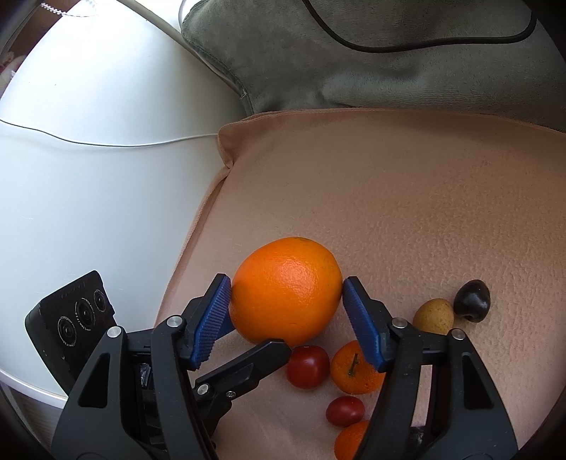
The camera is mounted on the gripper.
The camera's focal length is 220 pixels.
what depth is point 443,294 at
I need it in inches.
Estimated at 4.1 in.
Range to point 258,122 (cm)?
Close to 25.1 cm.
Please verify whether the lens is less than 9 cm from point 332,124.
No
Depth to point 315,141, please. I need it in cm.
Looks like 21.9 cm.
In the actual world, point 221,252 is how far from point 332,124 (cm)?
Roughly 18.8 cm.
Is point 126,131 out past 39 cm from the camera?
No
